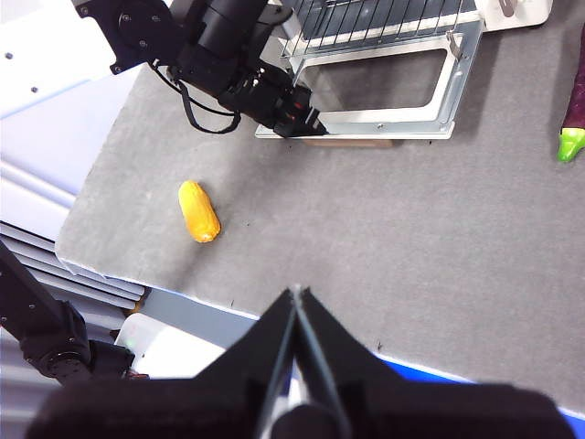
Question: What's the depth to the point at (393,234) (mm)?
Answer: 479 mm

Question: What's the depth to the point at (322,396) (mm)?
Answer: 86 mm

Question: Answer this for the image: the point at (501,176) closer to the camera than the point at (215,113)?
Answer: Yes

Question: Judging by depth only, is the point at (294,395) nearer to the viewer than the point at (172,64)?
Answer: Yes

